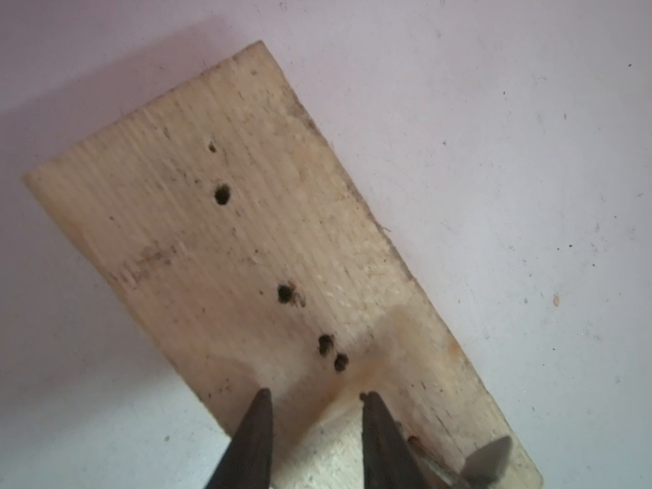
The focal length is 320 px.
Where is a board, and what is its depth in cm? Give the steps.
Location: (203, 225)
Edge pixels: (197, 396), (404, 262)
Size in the image = sqrt((404 - 197)^2 + (396 - 262)^2) = 247 px
Real size ≈ 8.1 cm
Depth = focal length * real size / size in the image = 320 * 8.1 / 247 = 10.5 cm
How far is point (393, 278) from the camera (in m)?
0.119
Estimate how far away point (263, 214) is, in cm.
10.4
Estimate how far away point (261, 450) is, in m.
0.075
